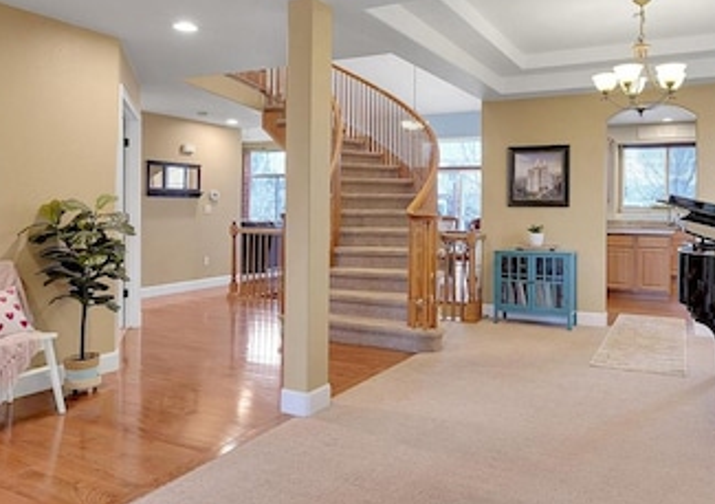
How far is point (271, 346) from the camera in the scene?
5059 mm

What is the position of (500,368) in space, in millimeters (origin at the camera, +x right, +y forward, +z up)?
(1109, 4302, -878)

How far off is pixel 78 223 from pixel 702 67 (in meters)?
5.40

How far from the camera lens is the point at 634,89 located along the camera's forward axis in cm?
419

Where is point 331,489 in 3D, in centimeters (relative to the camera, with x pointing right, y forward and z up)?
(-10, 248, -100)

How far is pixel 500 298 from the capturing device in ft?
20.4

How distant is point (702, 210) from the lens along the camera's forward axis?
328cm

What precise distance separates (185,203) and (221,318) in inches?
99.7

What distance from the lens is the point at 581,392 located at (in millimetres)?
3697

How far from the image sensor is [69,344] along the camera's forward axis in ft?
13.7

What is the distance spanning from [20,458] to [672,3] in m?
5.13

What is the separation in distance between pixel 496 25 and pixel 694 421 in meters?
3.48

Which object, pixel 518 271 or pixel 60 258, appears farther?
pixel 518 271

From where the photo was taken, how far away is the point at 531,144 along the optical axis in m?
6.27

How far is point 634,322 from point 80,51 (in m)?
5.75

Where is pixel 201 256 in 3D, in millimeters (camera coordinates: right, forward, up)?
(-2279, 8636, -38)

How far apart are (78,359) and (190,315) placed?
275cm

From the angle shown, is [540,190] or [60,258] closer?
[60,258]

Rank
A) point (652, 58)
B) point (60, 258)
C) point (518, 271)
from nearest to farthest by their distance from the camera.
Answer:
point (60, 258) → point (652, 58) → point (518, 271)

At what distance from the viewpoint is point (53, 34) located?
12.9 feet

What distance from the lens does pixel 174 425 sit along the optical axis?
129 inches

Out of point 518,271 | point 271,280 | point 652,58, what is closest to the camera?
point 652,58

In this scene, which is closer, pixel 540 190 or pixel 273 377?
pixel 273 377
